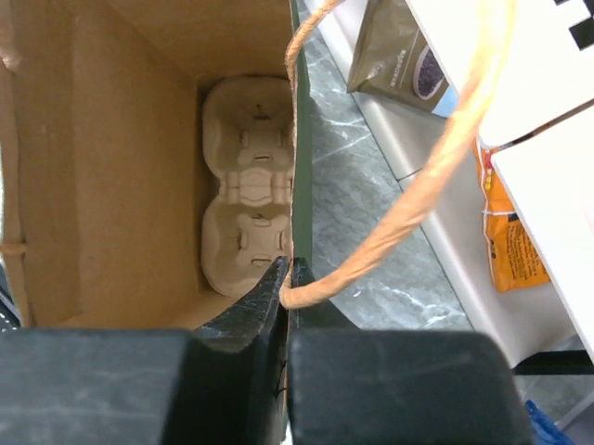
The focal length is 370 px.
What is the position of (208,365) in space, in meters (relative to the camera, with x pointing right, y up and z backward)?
(-0.010, -0.016, -0.040)

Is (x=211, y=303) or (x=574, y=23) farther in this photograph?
(x=211, y=303)

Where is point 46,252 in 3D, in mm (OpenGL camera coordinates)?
(-115, -14, -162)

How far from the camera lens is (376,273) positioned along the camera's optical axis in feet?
1.332

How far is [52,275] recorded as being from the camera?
0.542 feet

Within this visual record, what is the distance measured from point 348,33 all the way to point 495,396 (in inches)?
15.61

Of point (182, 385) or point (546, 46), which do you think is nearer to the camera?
point (182, 385)

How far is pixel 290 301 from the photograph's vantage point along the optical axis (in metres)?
0.097

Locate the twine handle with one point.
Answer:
[418,185]

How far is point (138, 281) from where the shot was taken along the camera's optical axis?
0.787 feet

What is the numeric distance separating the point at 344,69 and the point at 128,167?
0.250 metres

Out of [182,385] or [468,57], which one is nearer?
[182,385]

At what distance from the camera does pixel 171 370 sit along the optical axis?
0.032 m

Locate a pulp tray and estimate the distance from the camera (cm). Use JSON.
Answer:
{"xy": [246, 185], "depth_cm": 35.7}

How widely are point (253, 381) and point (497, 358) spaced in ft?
0.107

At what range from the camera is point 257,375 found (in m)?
0.053

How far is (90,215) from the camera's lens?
0.192 meters

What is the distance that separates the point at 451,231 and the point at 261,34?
0.261 meters

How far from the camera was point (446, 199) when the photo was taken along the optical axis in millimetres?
377
